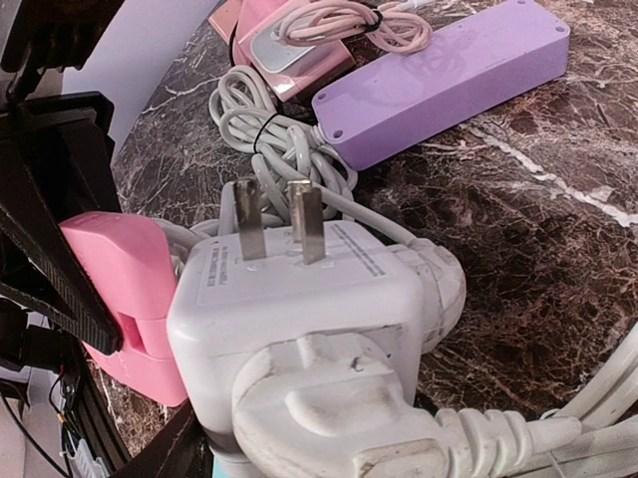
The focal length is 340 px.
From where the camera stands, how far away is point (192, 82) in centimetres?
43.8

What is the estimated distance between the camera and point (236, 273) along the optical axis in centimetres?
7.7

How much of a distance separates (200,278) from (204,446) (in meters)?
0.05

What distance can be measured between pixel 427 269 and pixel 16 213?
12.3 cm

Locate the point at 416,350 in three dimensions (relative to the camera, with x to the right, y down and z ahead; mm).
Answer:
(24, 25, 73)

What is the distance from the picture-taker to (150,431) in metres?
0.24

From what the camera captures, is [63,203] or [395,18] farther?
[395,18]

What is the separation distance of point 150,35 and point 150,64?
0.204 feet

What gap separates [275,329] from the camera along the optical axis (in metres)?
0.06

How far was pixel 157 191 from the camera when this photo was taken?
0.37 meters

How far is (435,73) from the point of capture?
15.8 cm

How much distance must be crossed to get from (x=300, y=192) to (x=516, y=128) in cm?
15.3

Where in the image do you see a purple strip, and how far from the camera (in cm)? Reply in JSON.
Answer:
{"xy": [448, 76], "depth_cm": 15.4}

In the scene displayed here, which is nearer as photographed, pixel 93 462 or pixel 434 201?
pixel 434 201

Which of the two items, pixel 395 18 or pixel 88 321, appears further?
pixel 395 18

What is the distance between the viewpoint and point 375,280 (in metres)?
0.07

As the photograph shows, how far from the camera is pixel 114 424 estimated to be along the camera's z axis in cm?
28.2

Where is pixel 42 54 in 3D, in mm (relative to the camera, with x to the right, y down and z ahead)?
(-80, -56, 70)
